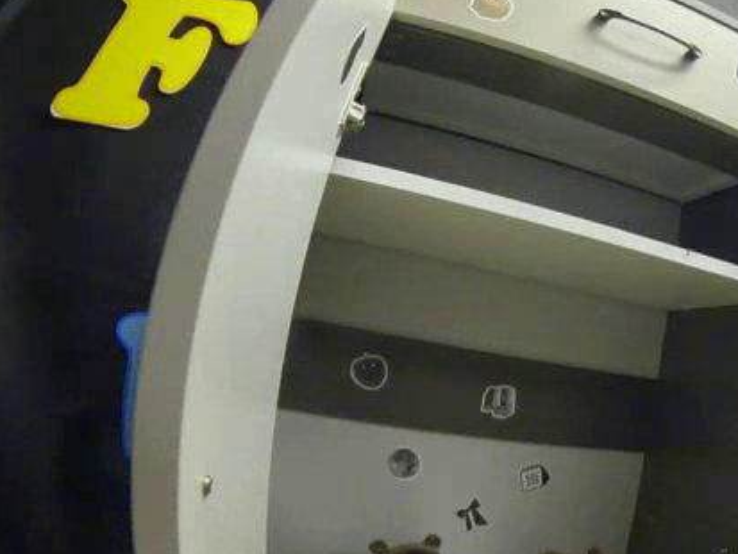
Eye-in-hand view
From where this photo was taken, how far away is the spot at [236, 401]? I need it in inches. Round it.
10 inches.
At what distance from the camera does the spot at [247, 108] appear? I need it in inches. Round it.
7 inches.
Need the closer of the spot at [601, 419] and the spot at [497, 240] to the camera.
The spot at [497, 240].
distance from camera to the spot at [729, 168]? I need it in inches. Round it.
22 inches.
Let me check the distance from the spot at [729, 168] to the spot at [236, 401]. I need it in inches. Round it.
24 inches.
